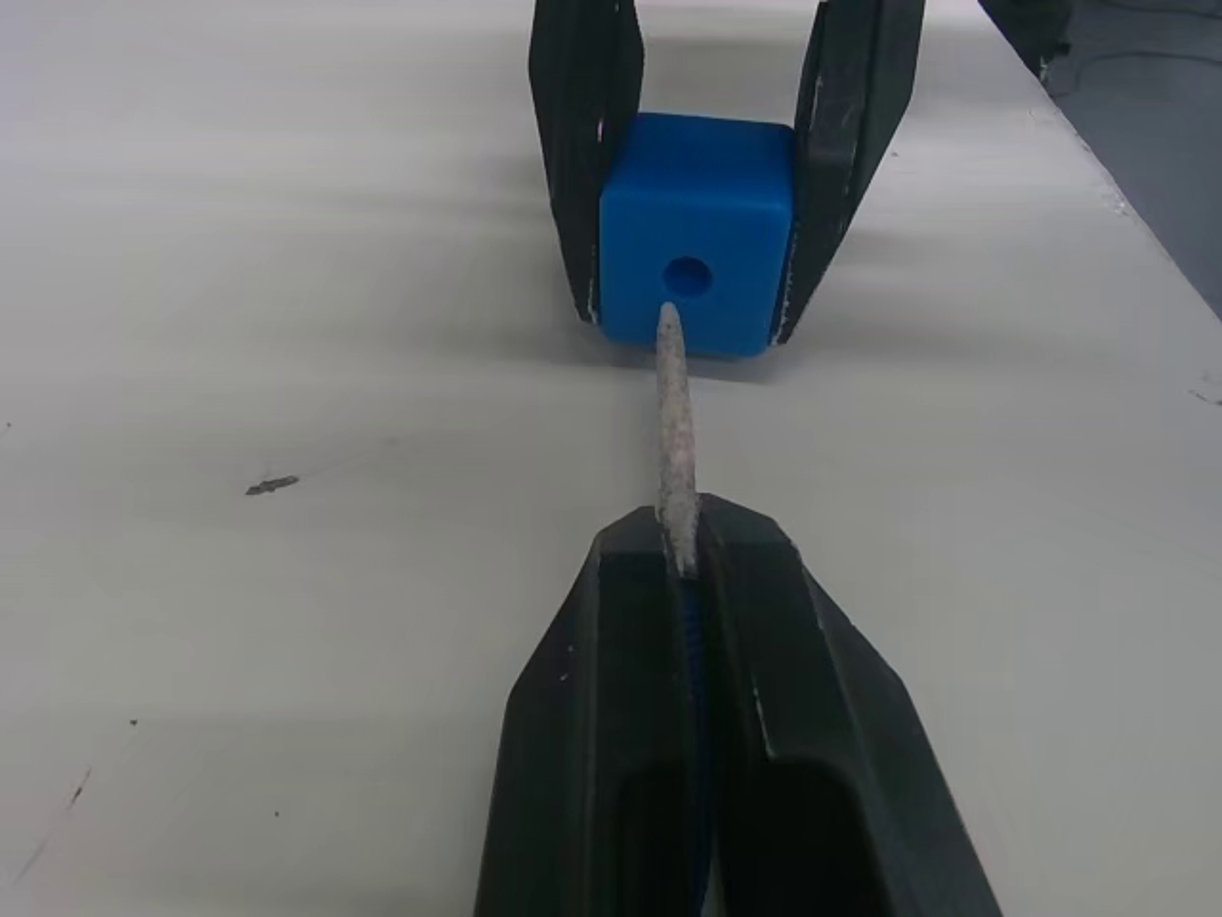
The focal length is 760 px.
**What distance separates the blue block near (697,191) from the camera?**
4.4 inches

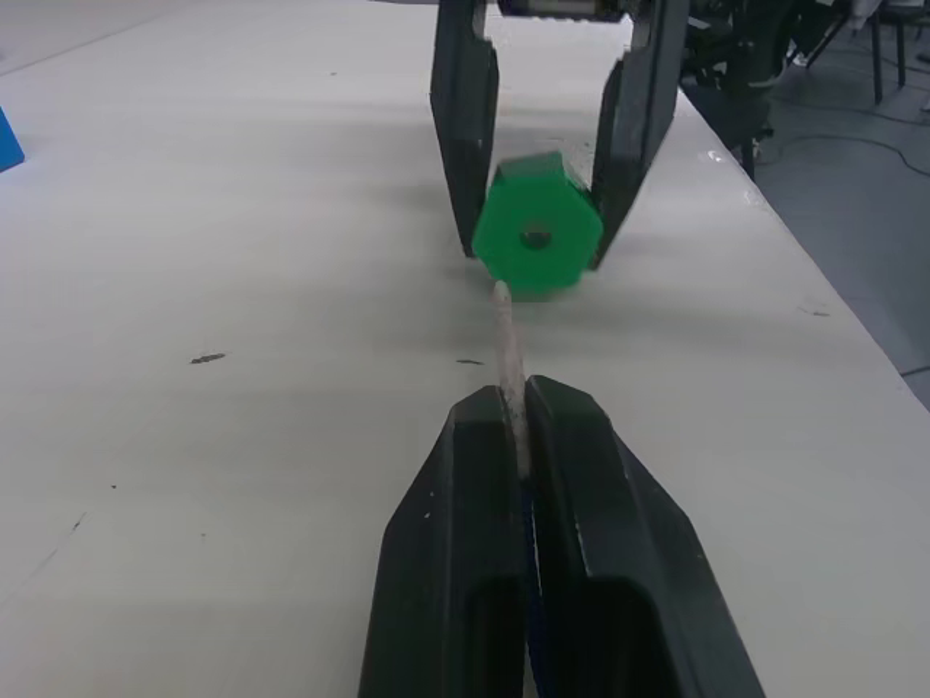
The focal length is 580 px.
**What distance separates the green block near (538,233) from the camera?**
5.4 inches

